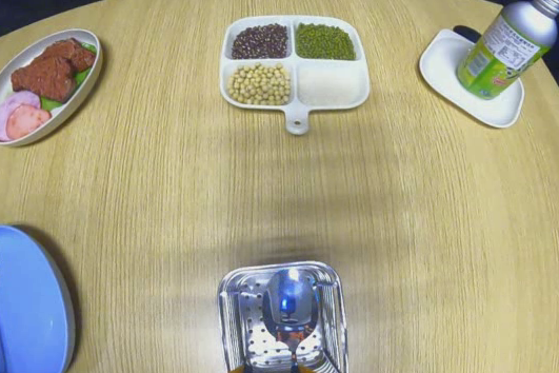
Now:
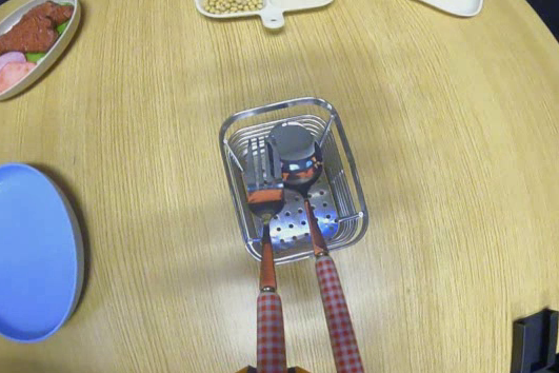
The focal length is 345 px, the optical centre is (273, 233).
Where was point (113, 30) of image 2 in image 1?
[131, 92]
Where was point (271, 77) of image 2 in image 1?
[283, 189]
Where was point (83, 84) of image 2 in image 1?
[93, 153]
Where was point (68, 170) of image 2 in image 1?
[68, 246]
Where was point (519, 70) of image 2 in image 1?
[540, 191]
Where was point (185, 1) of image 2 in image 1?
[210, 74]
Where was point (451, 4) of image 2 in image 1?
[487, 110]
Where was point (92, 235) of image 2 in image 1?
[84, 317]
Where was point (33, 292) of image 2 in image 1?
[22, 352]
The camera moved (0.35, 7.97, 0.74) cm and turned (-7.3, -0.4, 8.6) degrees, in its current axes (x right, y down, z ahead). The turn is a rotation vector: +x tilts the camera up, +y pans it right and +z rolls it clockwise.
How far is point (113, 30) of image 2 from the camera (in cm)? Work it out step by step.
Same point in image 1: (131, 92)
Lens distortion: too large to triangulate
Depth ≈ 30.8 cm
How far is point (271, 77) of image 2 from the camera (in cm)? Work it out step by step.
Same point in image 1: (283, 189)
Lens distortion: too large to triangulate
Depth ≈ 29.0 cm
